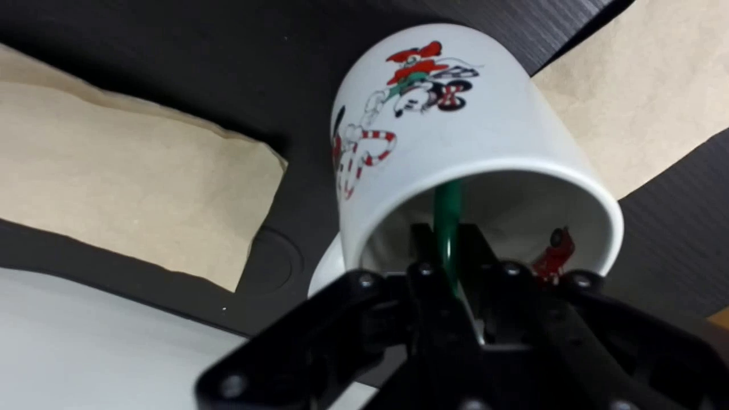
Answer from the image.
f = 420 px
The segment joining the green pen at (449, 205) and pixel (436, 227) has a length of 10 mm.
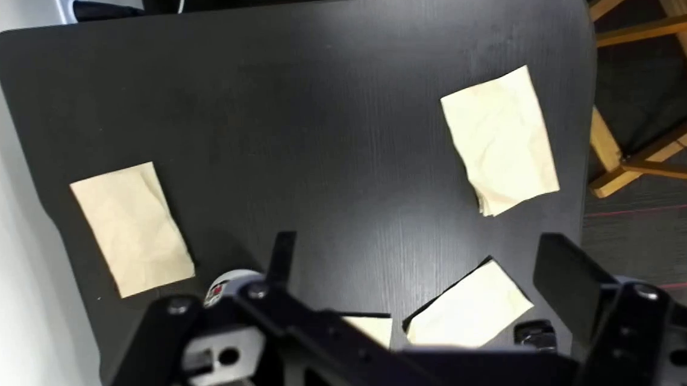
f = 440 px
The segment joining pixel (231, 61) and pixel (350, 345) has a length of 475 mm.
